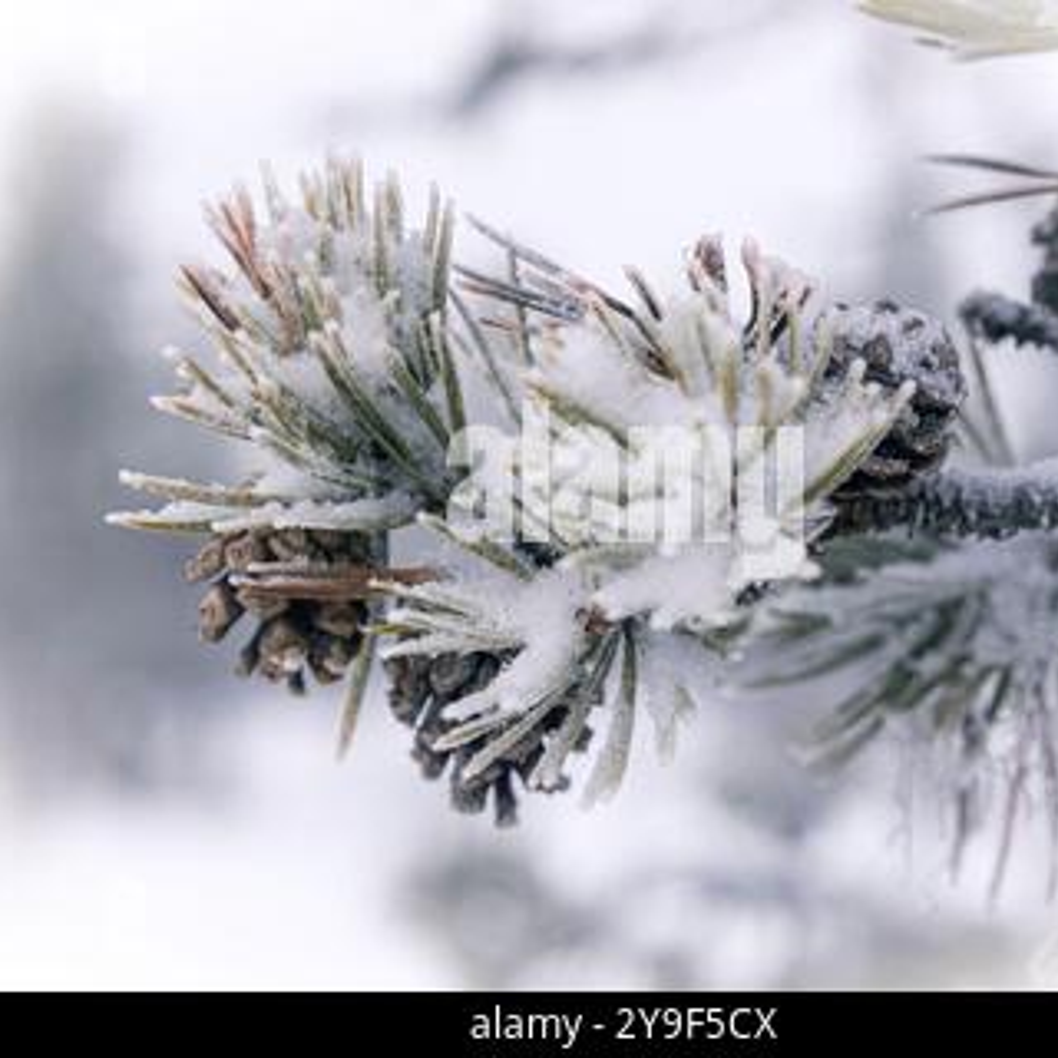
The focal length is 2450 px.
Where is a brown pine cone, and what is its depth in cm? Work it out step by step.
Pixel: (431, 725)
Edge pixels: (401, 659), (517, 805)
Span in pixels = sqrt((517 - 401)**2 + (805 - 659)**2) = 186 px
Actual span ~ 3.4 cm
Depth = focal length * actual span / span in pixels = 2450 * 3.4 / 186 = 44.8 cm
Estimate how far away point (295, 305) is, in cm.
42.4
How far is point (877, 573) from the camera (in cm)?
43.2
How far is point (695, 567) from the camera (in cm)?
40.1
